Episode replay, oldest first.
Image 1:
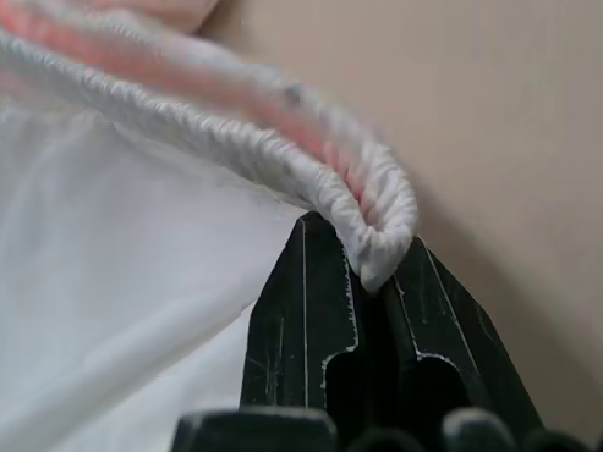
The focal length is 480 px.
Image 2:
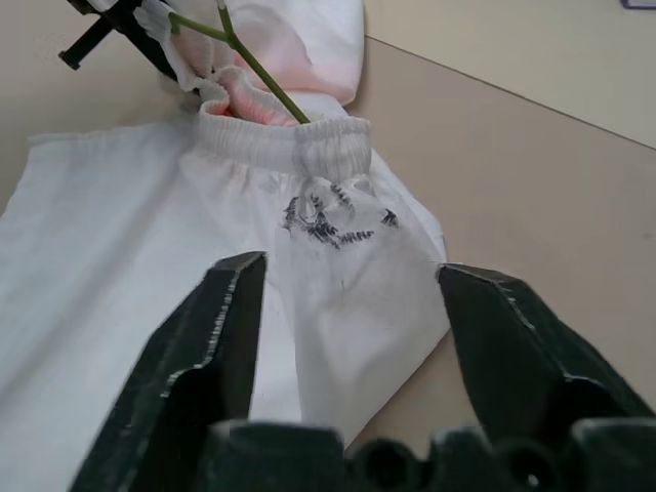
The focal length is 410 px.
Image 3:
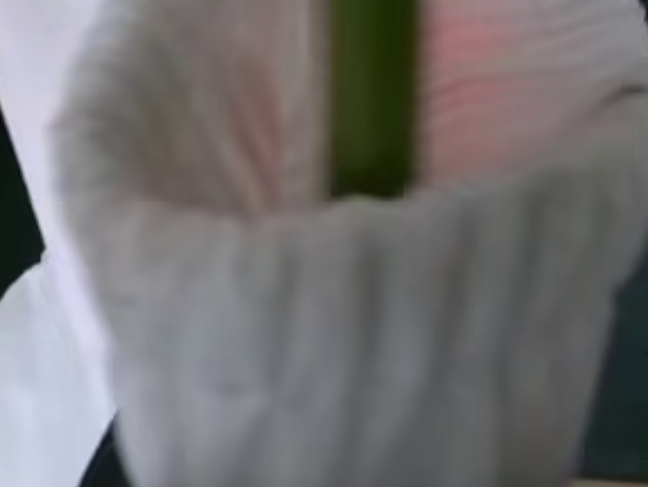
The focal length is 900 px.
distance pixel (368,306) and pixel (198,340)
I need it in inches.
0.8
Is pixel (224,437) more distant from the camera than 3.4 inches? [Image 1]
nope
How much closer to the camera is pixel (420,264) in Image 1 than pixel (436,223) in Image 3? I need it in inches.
1.5
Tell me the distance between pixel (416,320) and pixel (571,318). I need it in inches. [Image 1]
2.7
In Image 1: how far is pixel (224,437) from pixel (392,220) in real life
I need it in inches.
1.5
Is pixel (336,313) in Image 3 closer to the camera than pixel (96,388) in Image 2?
yep
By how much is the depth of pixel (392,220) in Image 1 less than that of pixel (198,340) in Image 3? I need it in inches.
1.0
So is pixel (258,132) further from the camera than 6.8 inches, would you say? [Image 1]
nope
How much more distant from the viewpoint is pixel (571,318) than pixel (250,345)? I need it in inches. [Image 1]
1.9
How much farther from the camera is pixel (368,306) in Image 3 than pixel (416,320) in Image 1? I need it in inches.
1.5
